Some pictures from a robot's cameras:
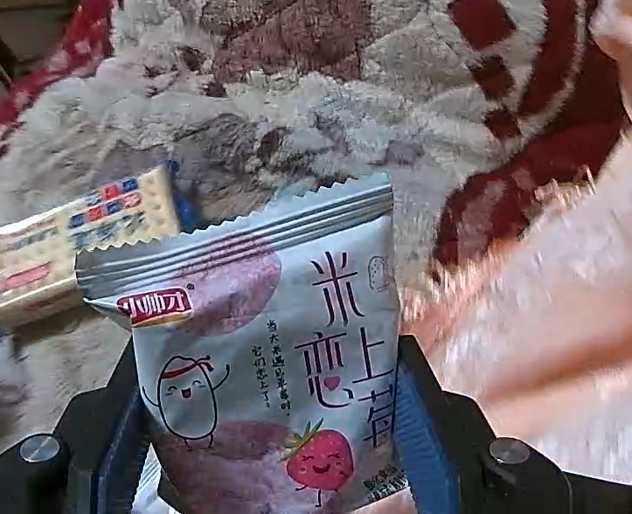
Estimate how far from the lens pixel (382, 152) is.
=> 29.0 cm
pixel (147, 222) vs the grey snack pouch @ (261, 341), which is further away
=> pixel (147, 222)
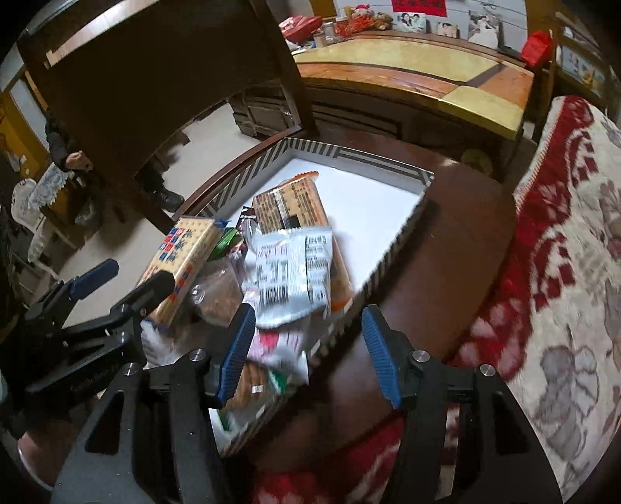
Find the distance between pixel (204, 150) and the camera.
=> 145.1 cm
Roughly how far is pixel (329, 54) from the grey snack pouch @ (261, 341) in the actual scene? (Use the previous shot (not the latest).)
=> 25.4 cm
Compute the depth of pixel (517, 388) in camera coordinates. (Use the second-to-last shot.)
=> 18.9 cm
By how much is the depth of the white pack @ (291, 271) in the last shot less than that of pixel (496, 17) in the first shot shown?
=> 8.9 cm
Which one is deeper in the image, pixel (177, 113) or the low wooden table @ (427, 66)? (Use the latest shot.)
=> the low wooden table @ (427, 66)
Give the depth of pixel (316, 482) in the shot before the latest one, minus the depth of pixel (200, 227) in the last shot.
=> -10.0 cm
